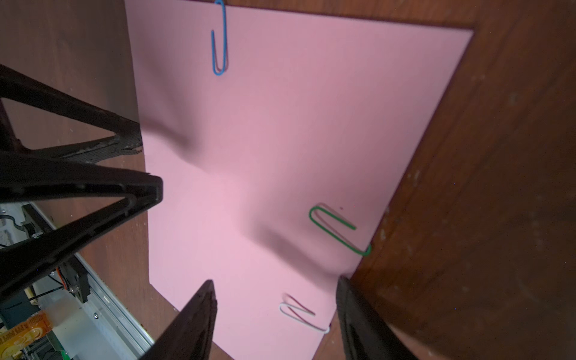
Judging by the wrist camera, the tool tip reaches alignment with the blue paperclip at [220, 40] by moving up.
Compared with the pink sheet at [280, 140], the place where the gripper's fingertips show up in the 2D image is lower.
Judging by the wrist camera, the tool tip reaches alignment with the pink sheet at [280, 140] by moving up.
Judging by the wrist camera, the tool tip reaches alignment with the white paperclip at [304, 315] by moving down.
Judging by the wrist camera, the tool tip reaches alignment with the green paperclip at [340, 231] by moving up.
